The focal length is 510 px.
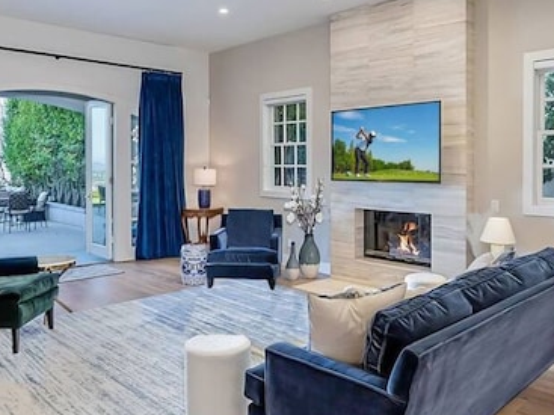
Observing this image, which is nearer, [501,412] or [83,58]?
[501,412]

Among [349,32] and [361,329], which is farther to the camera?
[349,32]

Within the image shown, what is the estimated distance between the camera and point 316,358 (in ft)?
6.90

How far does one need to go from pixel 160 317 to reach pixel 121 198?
124 inches

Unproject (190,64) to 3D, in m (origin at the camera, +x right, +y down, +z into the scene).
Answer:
(-1.32, -2.24, 7.84)

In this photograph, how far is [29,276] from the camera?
417 centimetres

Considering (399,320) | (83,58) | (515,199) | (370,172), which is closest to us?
(399,320)

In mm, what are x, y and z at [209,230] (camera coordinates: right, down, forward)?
(-1013, 329, 7826)

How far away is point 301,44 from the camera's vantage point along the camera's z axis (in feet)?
21.3

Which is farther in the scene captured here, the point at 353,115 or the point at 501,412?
the point at 353,115

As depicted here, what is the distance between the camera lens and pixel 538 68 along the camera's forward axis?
429 cm

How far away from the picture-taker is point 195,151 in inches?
313

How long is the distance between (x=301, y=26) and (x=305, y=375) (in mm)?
5233

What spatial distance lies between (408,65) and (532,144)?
4.82 ft

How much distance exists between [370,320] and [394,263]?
3452 millimetres

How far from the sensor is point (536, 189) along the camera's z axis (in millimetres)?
4411

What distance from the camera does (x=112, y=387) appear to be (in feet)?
10.8

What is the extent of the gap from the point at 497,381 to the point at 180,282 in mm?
4201

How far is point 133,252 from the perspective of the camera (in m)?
7.50

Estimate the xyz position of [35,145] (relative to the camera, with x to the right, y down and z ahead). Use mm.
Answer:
(-6080, -1598, 13198)

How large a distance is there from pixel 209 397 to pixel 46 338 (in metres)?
2.14

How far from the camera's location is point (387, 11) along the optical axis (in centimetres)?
520

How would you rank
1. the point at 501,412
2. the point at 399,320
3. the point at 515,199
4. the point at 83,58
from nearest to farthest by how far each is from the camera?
the point at 399,320, the point at 501,412, the point at 515,199, the point at 83,58
